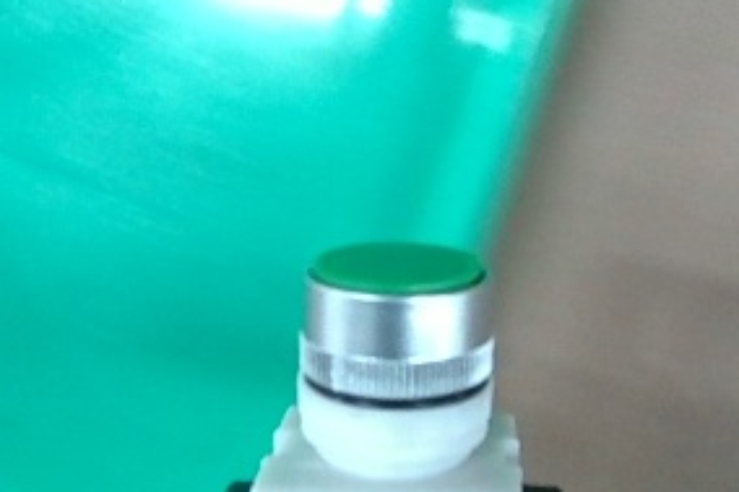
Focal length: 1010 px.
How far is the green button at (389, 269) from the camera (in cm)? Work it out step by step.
Real size ≈ 2.4 cm
Edges: (310, 269), (482, 269)
Size in the image = 482 − 310 = 172 px
Depth = focal length × real size ÷ size in the image = 1010 × 2.4 ÷ 172 = 14.1 cm
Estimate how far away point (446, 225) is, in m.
0.236
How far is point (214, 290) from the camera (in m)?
0.268
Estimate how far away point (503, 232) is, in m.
0.256
